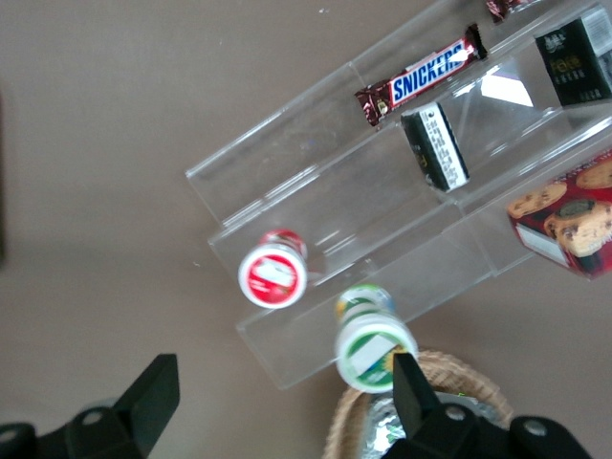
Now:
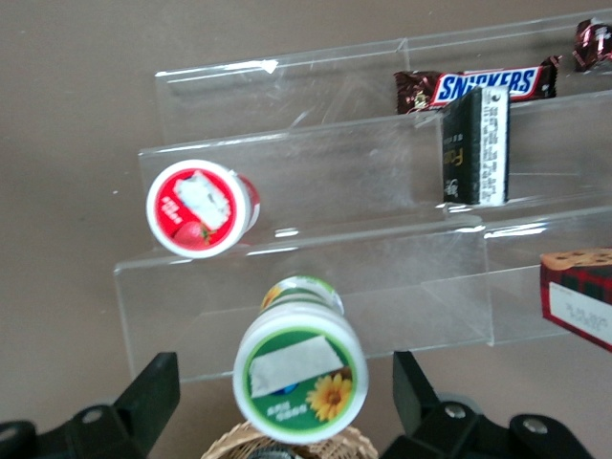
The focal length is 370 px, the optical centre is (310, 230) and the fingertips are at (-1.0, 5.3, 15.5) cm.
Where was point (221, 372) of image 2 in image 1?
[329, 361]
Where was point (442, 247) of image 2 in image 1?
[435, 230]
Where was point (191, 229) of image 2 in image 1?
[275, 292]
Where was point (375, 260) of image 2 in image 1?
[396, 256]
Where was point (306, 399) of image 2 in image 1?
[383, 368]
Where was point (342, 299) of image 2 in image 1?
[386, 288]
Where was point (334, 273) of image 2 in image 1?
[373, 275]
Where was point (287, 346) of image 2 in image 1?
[362, 346]
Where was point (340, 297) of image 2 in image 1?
[384, 288]
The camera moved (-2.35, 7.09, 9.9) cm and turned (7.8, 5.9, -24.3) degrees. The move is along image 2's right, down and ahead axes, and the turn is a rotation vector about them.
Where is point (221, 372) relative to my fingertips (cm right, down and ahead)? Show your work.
Same point in image 1: (329, 361)
Lens distortion: small
Corrected for the turn = (329, 361) rotated by (-7.8, -5.9, 24.3) degrees = (221, 408)
Parallax in y = 408 − 372 = 36 px
Pixels from centre = 408 − 230 = 178 px
Depth = (focal length × move down − pixels from centre × move ahead) ÷ parallax = (370 × 7.09 − 178 × 9.9) ÷ 36 = (2623.3 − 1762.2) ÷ 36 = 861.1 ÷ 36 = 23.9 cm
Right of the camera = (x − centre x) × depth ÷ focal length = (221 − 310) × 23.9 ÷ 370 = -5.7 cm
Down from the camera = (y − centre y) × depth ÷ focal length = (372 − 230) × 23.9 ÷ 370 = 9.2 cm
Offset = (right, down, depth) − fingertips = (-5.7, 9.2, 23.9) − (-1.0, 5.3, 15.5) = (-4.7, 3.9, 8.4) cm
Would closing now pinch that exact spot? no
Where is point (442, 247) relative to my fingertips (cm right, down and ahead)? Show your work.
Same point in image 1: (435, 230)
Lens distortion: small
Corrected for the turn = (435, 230) rotated by (-7.8, -5.9, 24.3) degrees = (375, 322)
Parallax in y = 322 − 247 = 75 px
Pixels from centre = 322 − 230 = 92 px
Depth = (focal length × move down − pixels from centre × move ahead) ÷ parallax = (370 × 7.09 − 92 × 9.9) ÷ 75 = (2623.3 − 910.8) ÷ 75 = 1712.5 ÷ 75 = 22.8 cm
Right of the camera = (x − centre x) × depth ÷ focal length = (442 − 310) × 22.8 ÷ 370 = 8.1 cm
Down from the camera = (y − centre y) × depth ÷ focal length = (247 − 230) × 22.8 ÷ 370 = 1.0 cm
Offset = (right, down, depth) − fingertips = (8.1, 1.0, 22.8) − (-1.0, 5.3, 15.5) = (9.1, -4.3, 7.3) cm
Would closing now pinch that exact spot? no
